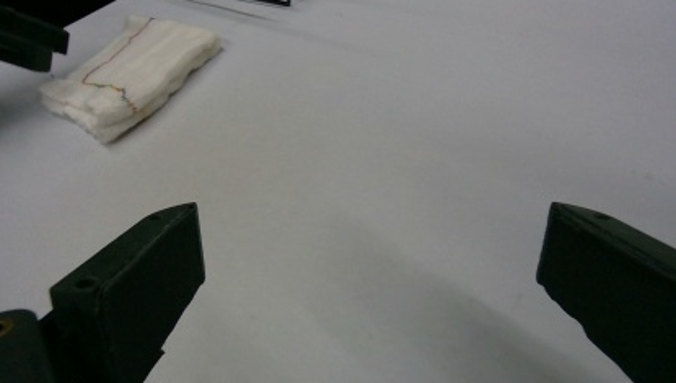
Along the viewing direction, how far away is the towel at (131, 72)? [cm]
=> 30.4 centimeters
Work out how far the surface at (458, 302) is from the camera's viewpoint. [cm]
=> 13.9 centimeters
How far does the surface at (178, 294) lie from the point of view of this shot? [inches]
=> 3.2 inches
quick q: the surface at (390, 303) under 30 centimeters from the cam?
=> Yes
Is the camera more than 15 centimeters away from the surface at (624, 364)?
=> No
